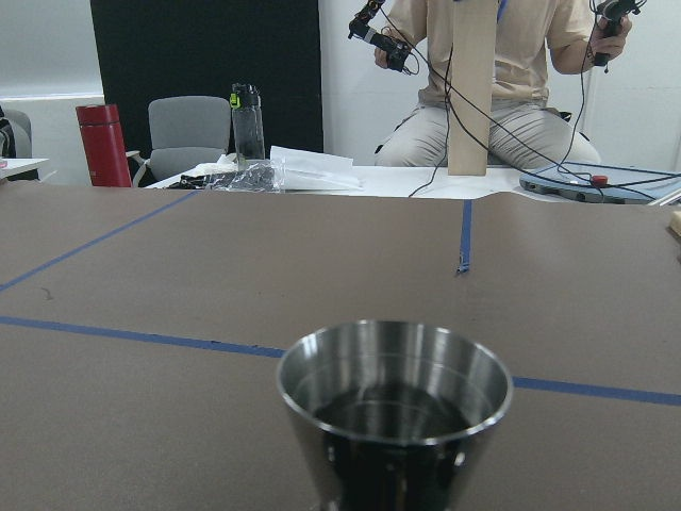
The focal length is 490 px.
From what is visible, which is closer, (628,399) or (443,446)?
(443,446)

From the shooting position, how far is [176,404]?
288 millimetres

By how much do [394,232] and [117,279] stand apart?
28.7 centimetres

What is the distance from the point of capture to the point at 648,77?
2.214 metres

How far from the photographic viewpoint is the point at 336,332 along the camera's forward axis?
0.773ft

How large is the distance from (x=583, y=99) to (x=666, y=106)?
0.366m

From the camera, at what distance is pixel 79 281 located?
0.456m

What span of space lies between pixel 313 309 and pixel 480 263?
0.171 m

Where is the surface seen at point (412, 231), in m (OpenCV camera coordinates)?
(0.079, -0.030, 0.551)

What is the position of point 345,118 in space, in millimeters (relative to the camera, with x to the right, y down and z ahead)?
(21, -719, 2548)

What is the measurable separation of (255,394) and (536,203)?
0.475 m

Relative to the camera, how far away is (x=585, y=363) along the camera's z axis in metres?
0.310

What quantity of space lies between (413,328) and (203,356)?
0.162m

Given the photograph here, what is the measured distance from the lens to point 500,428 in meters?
0.260

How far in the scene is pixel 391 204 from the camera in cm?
65.2

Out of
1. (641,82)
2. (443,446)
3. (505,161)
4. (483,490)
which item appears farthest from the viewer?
(641,82)

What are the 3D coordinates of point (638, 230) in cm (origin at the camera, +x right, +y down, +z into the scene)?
(31.9, -3.0, 52.8)

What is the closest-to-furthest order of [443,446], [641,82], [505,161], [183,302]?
1. [443,446]
2. [183,302]
3. [505,161]
4. [641,82]

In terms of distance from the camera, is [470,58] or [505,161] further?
[505,161]

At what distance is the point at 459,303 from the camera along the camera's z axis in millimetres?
390

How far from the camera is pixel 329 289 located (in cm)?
42.3

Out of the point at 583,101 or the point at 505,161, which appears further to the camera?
the point at 583,101

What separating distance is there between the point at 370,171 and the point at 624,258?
90.4 centimetres
